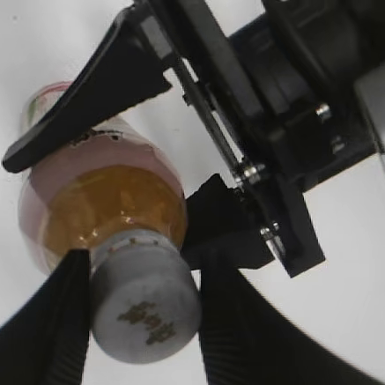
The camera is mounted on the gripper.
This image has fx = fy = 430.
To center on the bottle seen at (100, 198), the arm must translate left.
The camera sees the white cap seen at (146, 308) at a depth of 10.6 cm.
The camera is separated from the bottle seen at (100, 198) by 13.8 cm.
